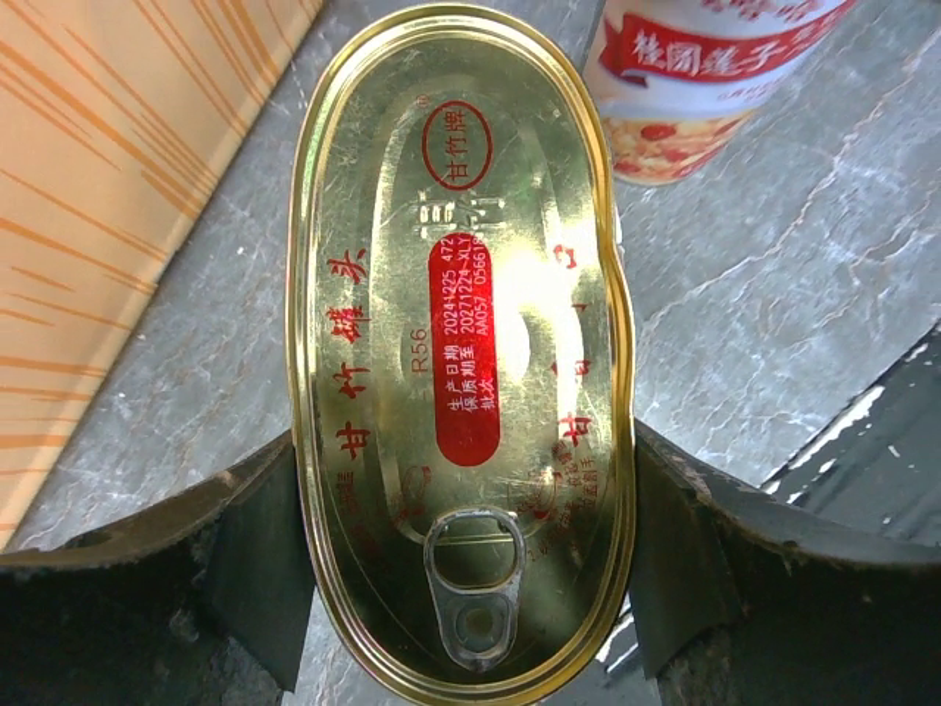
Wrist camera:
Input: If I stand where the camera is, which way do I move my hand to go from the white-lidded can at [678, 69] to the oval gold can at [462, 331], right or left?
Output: left
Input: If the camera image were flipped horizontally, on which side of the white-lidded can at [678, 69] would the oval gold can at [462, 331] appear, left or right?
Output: right
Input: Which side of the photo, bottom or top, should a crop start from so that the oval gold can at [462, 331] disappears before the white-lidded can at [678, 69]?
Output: bottom
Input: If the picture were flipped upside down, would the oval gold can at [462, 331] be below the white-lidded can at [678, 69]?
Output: no
